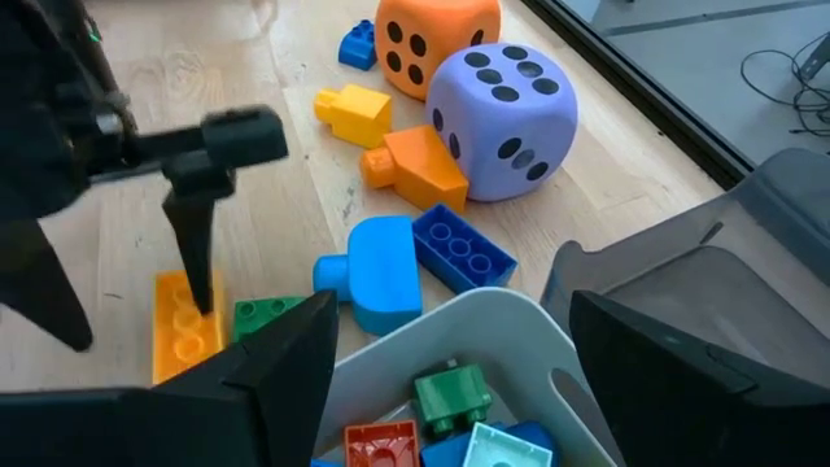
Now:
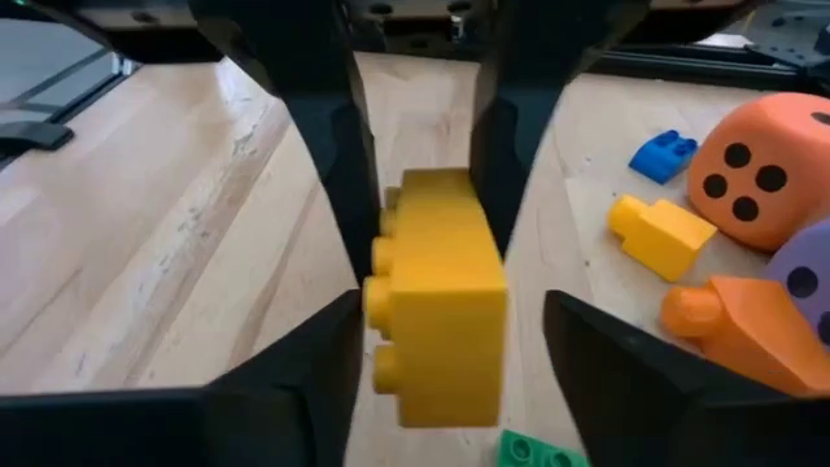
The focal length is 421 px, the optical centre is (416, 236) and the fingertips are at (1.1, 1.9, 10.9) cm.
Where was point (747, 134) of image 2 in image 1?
[392, 12]
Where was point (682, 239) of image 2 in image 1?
[364, 113]
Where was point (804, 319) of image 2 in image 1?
[443, 145]
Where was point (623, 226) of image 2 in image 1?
[326, 116]
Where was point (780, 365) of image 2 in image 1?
[430, 184]
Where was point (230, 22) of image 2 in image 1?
out of view
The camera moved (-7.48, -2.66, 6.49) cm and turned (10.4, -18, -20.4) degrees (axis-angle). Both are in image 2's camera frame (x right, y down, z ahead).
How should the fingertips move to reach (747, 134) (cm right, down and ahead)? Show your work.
Match in image 1: (392, 12)
Lens distortion: small
Without the rotation = (392, 12) rotated by (-10.4, 18, 20.4) degrees = (588, 120)
Parallax in x = 588 - 747 = -159 px
Pixels from centre = 588 - 416 = 172 px
Depth = (focal length × move right - pixels from centre × move ahead) / parallax = (421 × (-7.48) - 172 × 6.49) / (-159) = (-3149.08 - 1116.28) / (-159) = -4265.36 / (-159) = 26.8 cm
Right of the camera ≈ 21.3 cm
Down from the camera ≈ -6.6 cm
Offset = (right, down, depth) - fingertips = (21.3, -6.6, 26.8) - (1.1, 1.9, 10.9) = (20.2, -8.5, 15.9) cm
Between the fingers? no
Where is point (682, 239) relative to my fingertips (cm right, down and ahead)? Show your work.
Match in image 1: (364, 113)
Lens distortion: small
Without the rotation = (364, 113) rotated by (-10.4, 18, 20.4) degrees = (527, 203)
Parallax in x = 527 - 682 = -155 px
Pixels from centre = 527 - 416 = 111 px
Depth = (focal length × move right - pixels from centre × move ahead) / parallax = (421 × (-7.48) - 111 × 6.49) / (-155) = (-3149.08 - 720.39) / (-155) = -3869.47 / (-155) = 25.0 cm
Right of the camera ≈ 16.0 cm
Down from the camera ≈ 0.2 cm
Offset = (right, down, depth) - fingertips = (16.0, 0.2, 25.0) - (1.1, 1.9, 10.9) = (14.9, -1.7, 14.1) cm
Between the fingers? no
